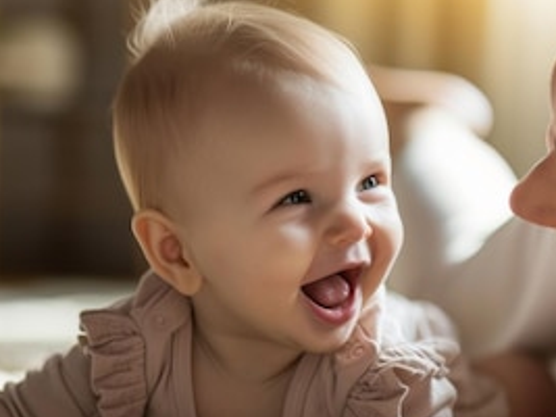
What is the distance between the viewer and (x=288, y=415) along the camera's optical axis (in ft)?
3.18

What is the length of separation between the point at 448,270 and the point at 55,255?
2.51 m

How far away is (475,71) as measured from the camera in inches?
103

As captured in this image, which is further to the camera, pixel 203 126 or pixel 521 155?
pixel 521 155

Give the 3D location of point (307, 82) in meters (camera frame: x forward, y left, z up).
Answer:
(0.93, -0.02, 0.08)

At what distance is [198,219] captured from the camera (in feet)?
3.08

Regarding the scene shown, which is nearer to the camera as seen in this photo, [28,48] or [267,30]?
[267,30]

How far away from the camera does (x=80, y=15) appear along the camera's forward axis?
3752 millimetres

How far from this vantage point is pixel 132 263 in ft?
12.1

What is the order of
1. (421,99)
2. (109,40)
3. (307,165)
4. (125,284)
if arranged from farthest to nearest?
1. (109,40)
2. (125,284)
3. (421,99)
4. (307,165)

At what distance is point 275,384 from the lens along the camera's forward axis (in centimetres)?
99

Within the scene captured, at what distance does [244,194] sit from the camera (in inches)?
36.1

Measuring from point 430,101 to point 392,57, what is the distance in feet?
3.51

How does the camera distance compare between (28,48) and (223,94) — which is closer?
(223,94)

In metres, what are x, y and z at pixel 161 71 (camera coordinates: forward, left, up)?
(0.95, 0.08, 0.09)

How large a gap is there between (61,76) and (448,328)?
90.9 inches

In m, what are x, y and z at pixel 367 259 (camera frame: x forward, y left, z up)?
(0.94, -0.06, -0.03)

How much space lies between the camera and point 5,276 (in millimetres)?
3534

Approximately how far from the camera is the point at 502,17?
2.57 metres

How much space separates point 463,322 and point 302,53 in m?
0.58

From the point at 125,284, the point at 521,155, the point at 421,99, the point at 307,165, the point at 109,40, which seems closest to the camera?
the point at 307,165

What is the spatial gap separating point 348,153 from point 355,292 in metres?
0.10

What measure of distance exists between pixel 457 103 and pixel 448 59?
3.06 ft
